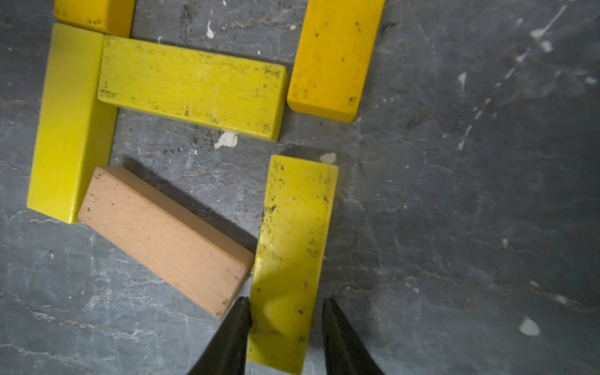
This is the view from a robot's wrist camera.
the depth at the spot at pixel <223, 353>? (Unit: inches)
2.5in

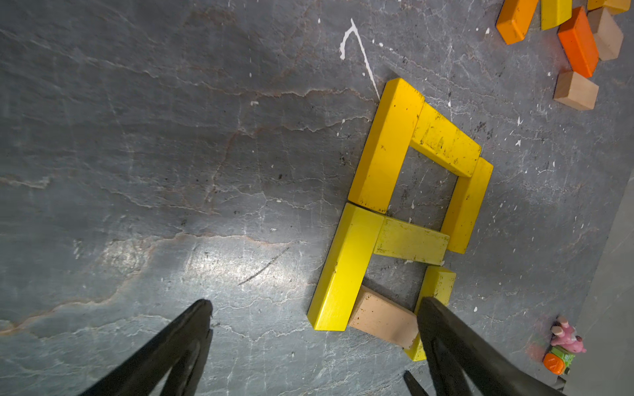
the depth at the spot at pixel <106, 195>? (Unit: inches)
4.3in

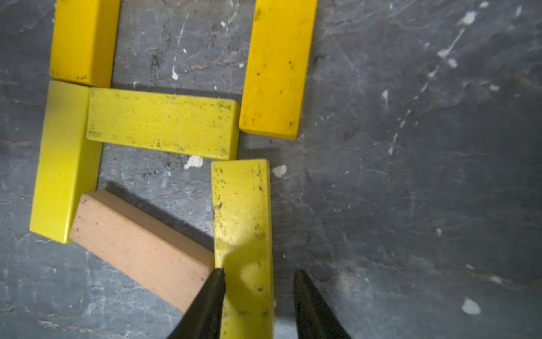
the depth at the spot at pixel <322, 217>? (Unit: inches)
4.0in

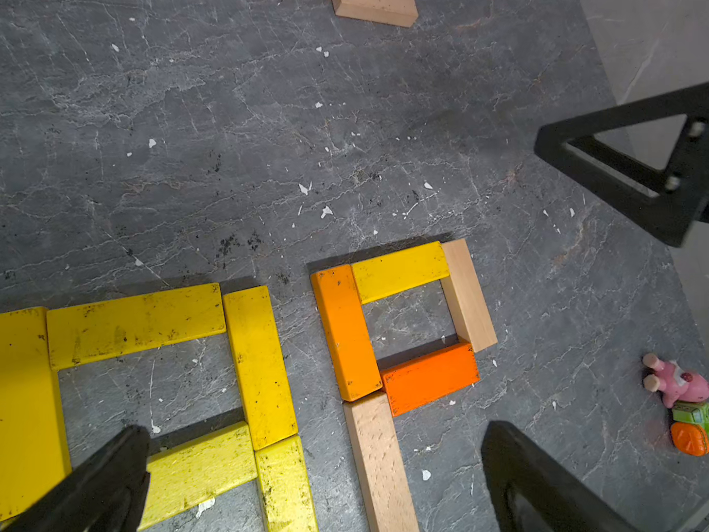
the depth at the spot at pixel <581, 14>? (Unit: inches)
21.6in

